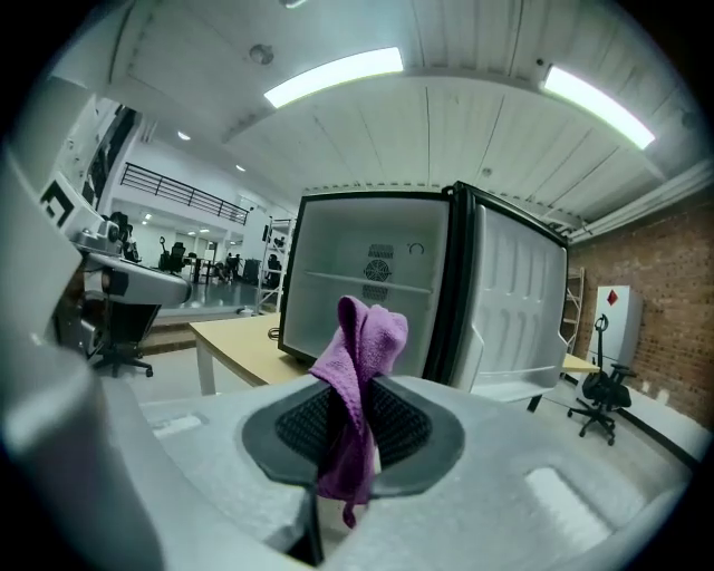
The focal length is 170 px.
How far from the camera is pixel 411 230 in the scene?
1.669 feet

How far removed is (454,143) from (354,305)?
8.346 feet

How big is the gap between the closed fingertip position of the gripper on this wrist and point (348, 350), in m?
0.017

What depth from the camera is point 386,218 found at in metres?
0.463

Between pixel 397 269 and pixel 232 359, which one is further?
pixel 397 269

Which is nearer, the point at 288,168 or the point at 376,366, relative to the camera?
the point at 376,366

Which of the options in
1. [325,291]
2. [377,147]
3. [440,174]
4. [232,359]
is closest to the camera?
[232,359]

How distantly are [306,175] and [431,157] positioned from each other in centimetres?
221.0

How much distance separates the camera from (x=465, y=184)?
0.266m

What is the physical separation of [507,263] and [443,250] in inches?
5.43

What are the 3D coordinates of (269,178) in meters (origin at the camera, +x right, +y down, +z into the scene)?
(-1.838, -2.237, 2.883)

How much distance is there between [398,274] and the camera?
21.93 inches

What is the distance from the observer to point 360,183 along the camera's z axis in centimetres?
286.5

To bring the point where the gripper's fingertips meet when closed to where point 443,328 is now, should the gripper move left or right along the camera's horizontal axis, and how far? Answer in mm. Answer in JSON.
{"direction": "right", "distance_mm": 159}

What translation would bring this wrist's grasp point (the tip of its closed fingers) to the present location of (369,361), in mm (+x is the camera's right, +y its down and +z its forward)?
(14, -8, -10)

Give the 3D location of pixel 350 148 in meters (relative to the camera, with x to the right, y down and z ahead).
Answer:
(-0.113, -1.974, 2.001)

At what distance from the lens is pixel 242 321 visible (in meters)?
0.697

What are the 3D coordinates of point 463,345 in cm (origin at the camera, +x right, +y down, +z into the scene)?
(18.3, 10.1, 26.0)

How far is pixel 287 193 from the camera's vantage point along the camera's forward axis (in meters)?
3.521

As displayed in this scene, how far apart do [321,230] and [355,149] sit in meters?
2.307

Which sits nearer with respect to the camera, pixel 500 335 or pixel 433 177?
pixel 500 335

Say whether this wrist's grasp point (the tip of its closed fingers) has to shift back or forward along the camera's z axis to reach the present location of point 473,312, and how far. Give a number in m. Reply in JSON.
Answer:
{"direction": "forward", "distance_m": 0.154}

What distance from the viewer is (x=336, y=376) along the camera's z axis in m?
0.083

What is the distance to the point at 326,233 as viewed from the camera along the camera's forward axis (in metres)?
0.557

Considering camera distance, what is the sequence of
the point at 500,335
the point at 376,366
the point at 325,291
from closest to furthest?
1. the point at 376,366
2. the point at 500,335
3. the point at 325,291

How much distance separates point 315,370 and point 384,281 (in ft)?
1.634

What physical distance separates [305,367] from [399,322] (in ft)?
1.385
